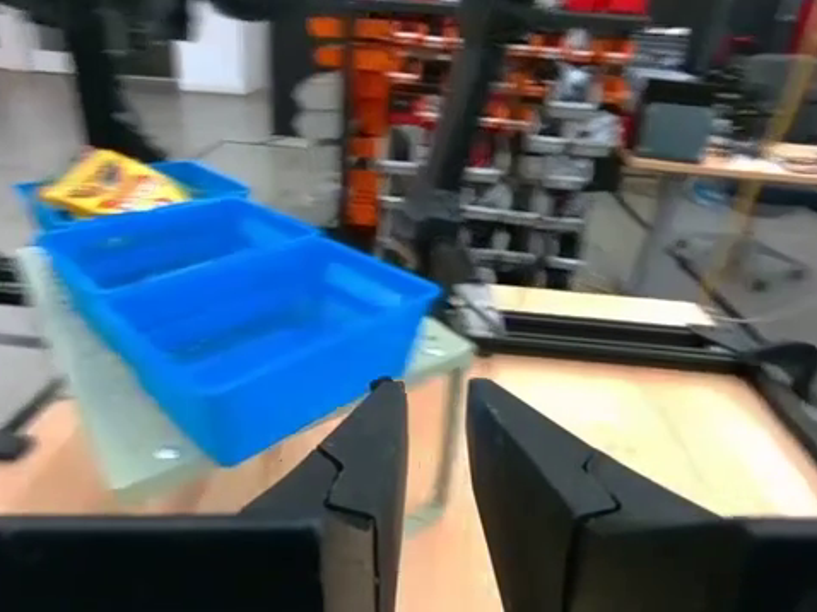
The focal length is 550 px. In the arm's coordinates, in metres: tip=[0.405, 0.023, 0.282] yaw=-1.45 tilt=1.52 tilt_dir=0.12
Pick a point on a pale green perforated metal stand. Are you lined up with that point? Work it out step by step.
Pale green perforated metal stand: pixel (147, 457)
Going straight down, the gripper lands: below the picture
Gap right in the picture ≈ -0.116 m
Gap up in the picture ≈ 0.121 m
Picture right, in the arm's axes = (cos(yaw), sin(yaw)) = (cos(-1.45), sin(-1.45)) = (0.121, -0.993)
Picture up, in the arm's axes = (-sin(yaw), cos(yaw)) = (0.993, 0.121)
Move = gap right * picture right + gap up * picture up = -0.116 * (0.121, -0.993) + 0.121 * (0.993, 0.121) = (0.106, 0.130) m
New position = tip + move = (0.405, 0.023) + (0.106, 0.130) = (0.511, 0.153) m
Distance to move = sqrt(0.106^2 + 0.130^2) = 0.168 m
Lined up (within 0.02 m)? 0.168 >= 0.02, so no
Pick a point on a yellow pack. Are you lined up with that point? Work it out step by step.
Yellow pack: pixel (110, 185)
Going straight down, the gripper lands: below the picture
Gap right in the picture ≈ -0.228 m
Gap up in the picture ≈ 0.353 m
Picture right, in the arm's axes = (cos(yaw), sin(yaw)) = (cos(-1.45), sin(-1.45)) = (0.121, -0.993)
Picture up, in the arm's axes = (-sin(yaw), cos(yaw)) = (0.993, 0.121)
Move = gap right * picture right + gap up * picture up = -0.228 * (0.121, -0.993) + 0.353 * (0.993, 0.121) = (0.323, 0.269) m
New position = tip + move = (0.405, 0.023) + (0.323, 0.269) = (0.728, 0.292) m
Distance to move = sqrt(0.323^2 + 0.269^2) = 0.420 m
Lined up (within 0.02 m)? 0.420 >= 0.02, so no
